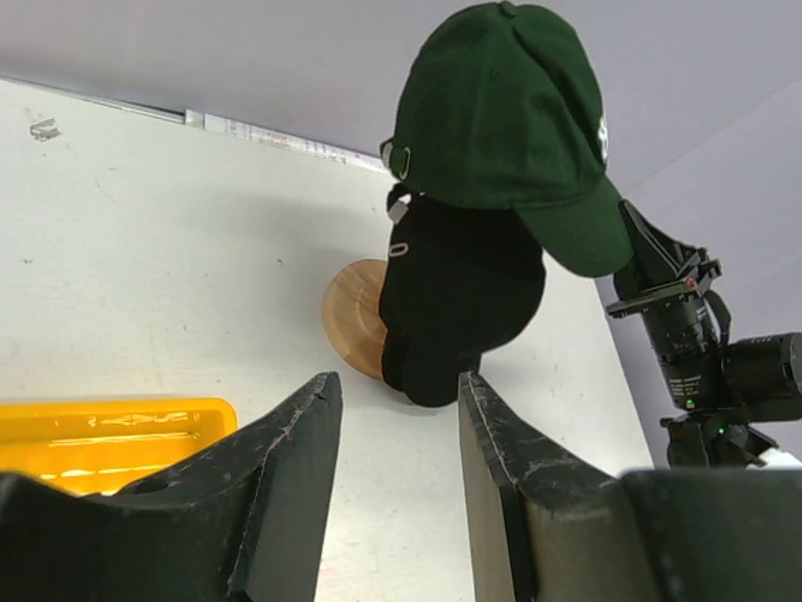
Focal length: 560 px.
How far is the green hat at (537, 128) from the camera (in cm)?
41.4
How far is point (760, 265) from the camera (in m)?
0.83
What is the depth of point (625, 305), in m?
0.50
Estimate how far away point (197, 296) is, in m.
0.58
